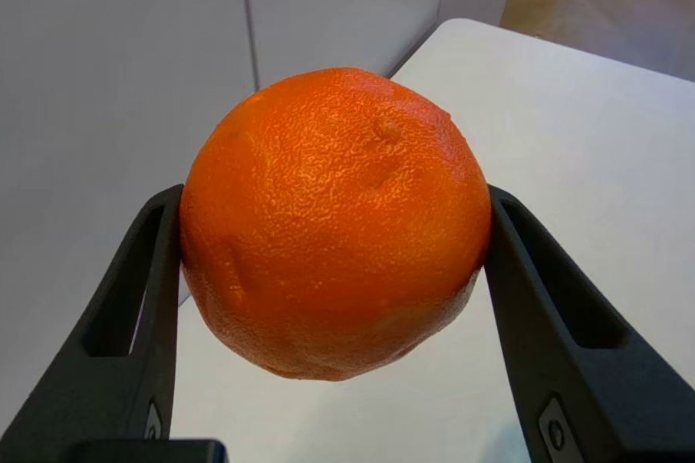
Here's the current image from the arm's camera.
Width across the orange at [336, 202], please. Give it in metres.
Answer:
~0.067 m
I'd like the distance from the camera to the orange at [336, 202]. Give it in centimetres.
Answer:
~8.8 cm
